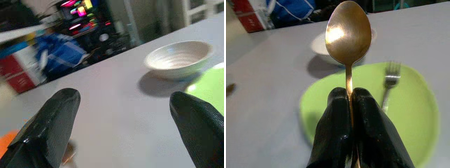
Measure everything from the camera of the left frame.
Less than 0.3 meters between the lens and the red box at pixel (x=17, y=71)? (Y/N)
N

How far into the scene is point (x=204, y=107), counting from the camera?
71 millimeters

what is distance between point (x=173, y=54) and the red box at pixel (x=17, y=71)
798 millimeters

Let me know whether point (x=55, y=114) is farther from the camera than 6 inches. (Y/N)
N

